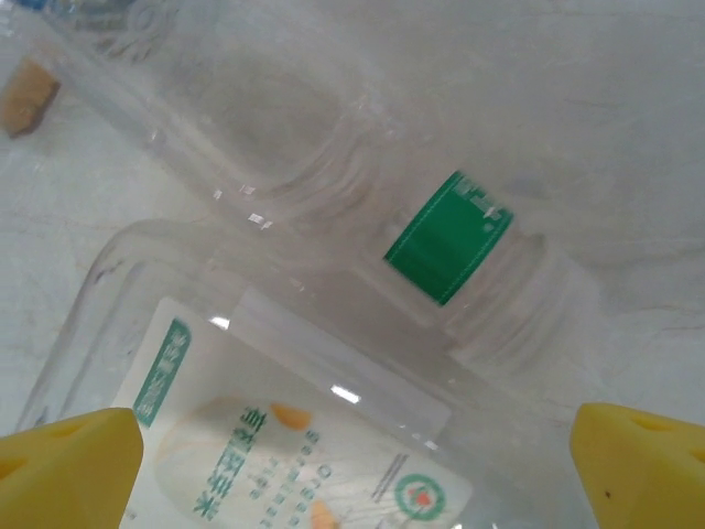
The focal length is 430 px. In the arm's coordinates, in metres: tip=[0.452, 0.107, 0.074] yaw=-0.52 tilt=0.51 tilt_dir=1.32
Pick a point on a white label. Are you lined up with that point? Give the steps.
White label: pixel (253, 449)
Going straight down, the gripper lands at: (358, 419)
Offset right in the picture ≈ -0.026 m
Offset up in the picture ≈ -0.008 m
Picture right, in the arm's axes = (cos(yaw), sin(yaw)) = (cos(-0.52), sin(-0.52)) = (0.868, -0.497)
Picture up, in the arm's axes = (-sin(yaw), cos(yaw)) = (0.497, 0.868)
Move = offset right · picture right + offset up · picture up = -0.026 · (0.868, -0.497) + (-0.008) · (0.497, 0.868) = (-0.027, 0.006) m
Target = tip + move = (0.452, 0.107) + (-0.027, 0.006) = (0.425, 0.113) m
Length of the move = √((-0.027)² + 0.006²) = 0.028 m
Lined up (within 0.02 m)? 0.028 ≥ 0.02, so no
